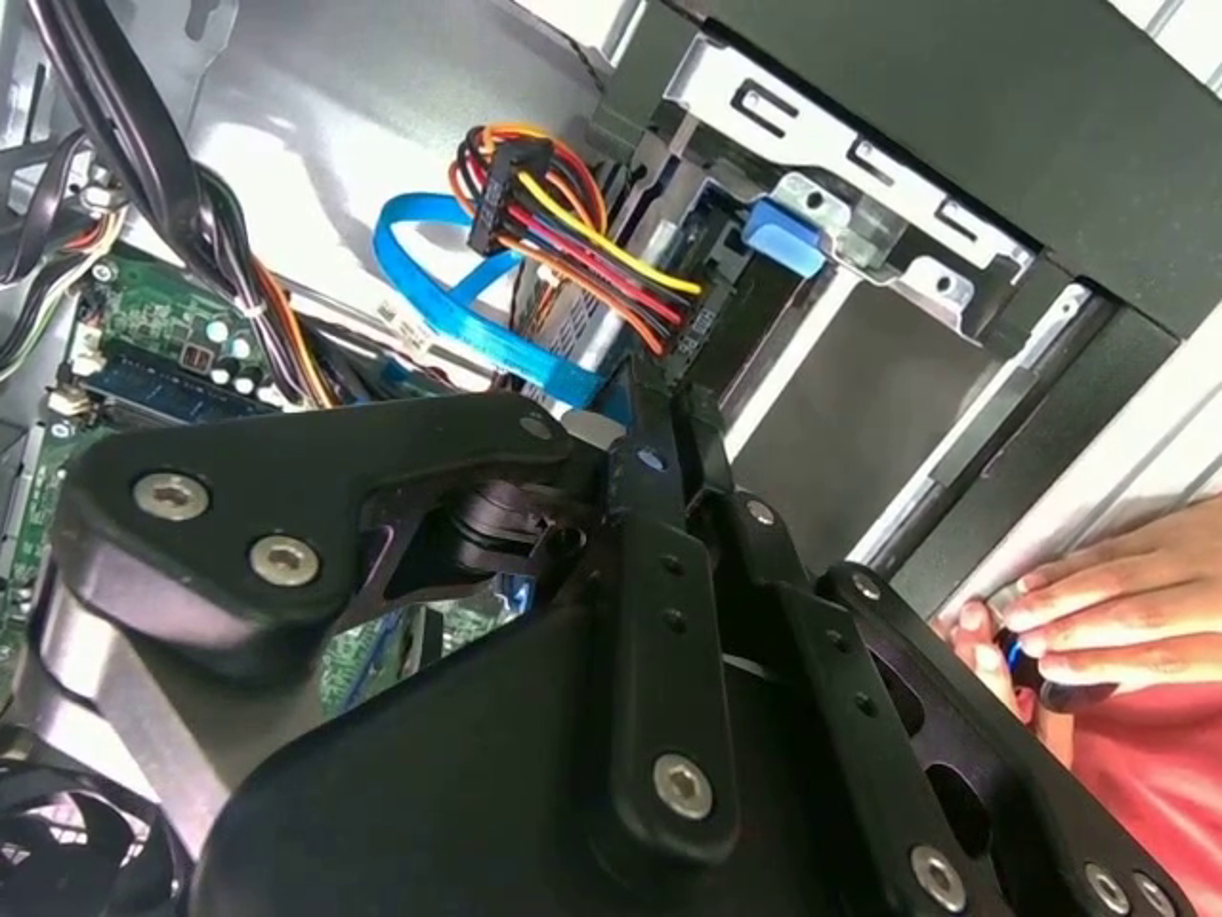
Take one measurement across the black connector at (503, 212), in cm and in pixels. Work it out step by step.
True size: about 2.5 cm
Opposite edges: (490, 254), (528, 140)
Size in pixels = sqrt((528 - 490)^2 + (254 - 140)^2) = 120 px
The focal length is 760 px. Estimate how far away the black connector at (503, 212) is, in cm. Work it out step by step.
Depth = focal length * true size / size in pixels = 760 * 2.5 / 120 = 15.8 cm
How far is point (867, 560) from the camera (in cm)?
18.5
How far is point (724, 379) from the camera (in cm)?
17.5
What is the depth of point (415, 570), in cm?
11.0
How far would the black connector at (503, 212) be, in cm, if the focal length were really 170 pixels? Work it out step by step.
Depth = focal length * true size / size in pixels = 170 * 2.5 / 120 = 3.5 cm
